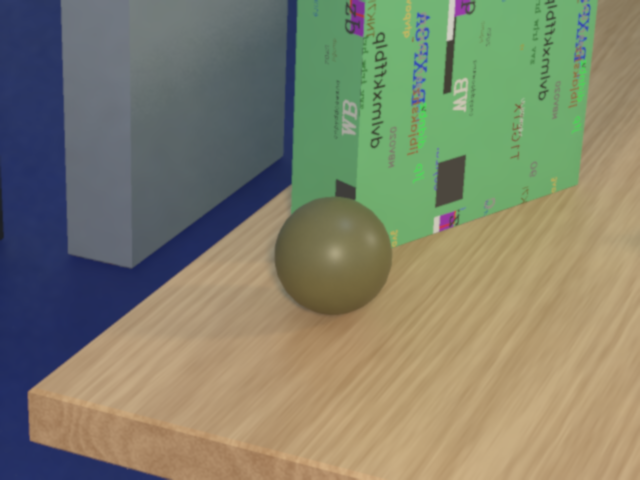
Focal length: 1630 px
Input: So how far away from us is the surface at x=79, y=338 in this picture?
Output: about 243.6 cm
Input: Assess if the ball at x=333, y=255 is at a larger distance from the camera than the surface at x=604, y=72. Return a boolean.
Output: false
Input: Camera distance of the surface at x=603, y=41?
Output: about 131.3 cm
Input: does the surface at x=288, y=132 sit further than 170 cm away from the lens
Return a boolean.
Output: true
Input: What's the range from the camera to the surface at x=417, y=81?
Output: about 88.8 cm
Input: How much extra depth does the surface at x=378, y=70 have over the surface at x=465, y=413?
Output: about 11.3 cm
